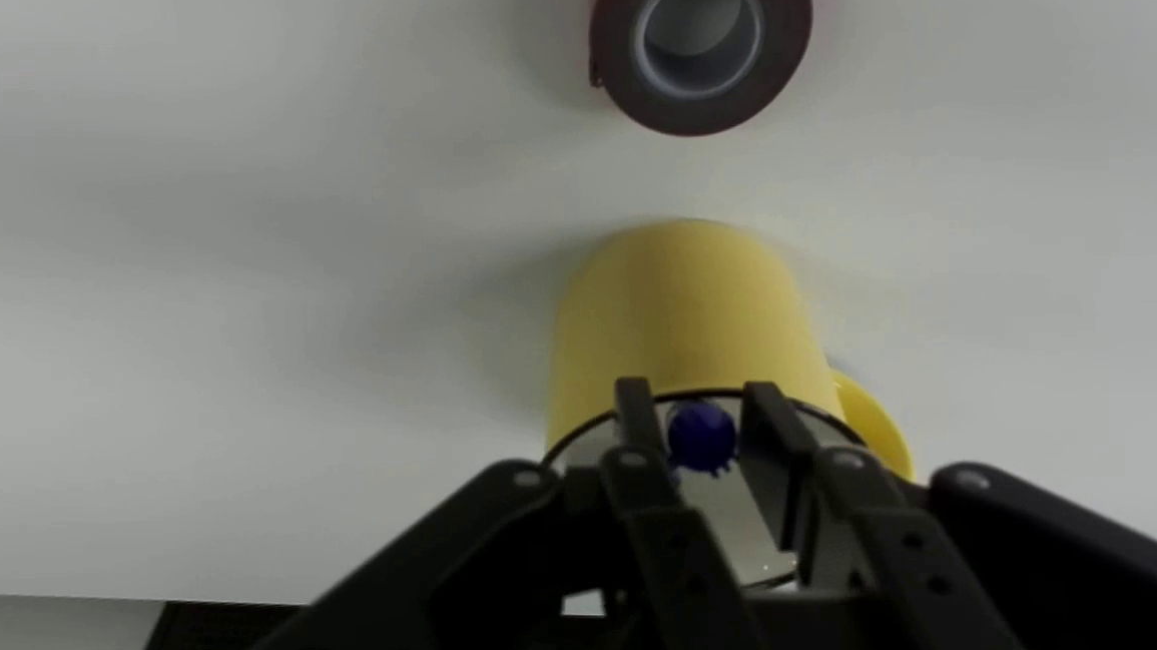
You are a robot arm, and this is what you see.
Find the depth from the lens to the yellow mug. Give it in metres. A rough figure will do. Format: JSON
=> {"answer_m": 0.20}
